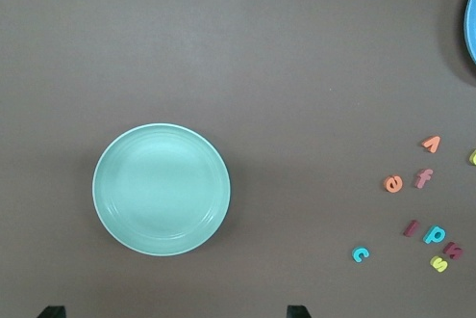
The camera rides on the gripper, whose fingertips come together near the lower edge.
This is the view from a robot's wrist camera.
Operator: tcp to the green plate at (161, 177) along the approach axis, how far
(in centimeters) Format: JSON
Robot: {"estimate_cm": 39.1}
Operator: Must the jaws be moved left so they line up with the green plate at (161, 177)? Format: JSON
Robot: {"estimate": true}
